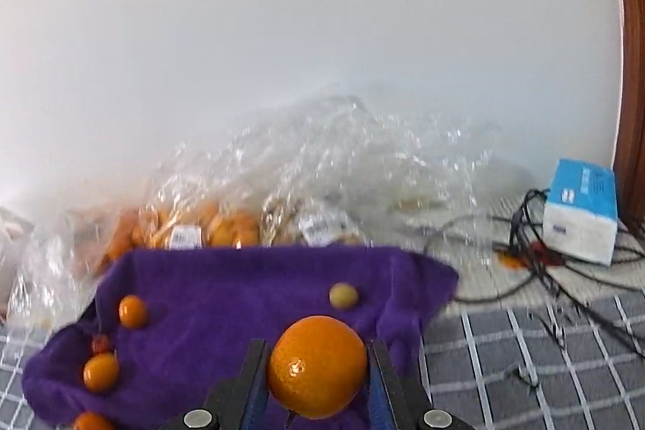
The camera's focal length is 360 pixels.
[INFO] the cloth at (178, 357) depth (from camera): 31 cm.
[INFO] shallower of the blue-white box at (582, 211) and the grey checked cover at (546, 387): The grey checked cover.
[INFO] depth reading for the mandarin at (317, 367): 10 cm.
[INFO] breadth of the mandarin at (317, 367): 3 cm.
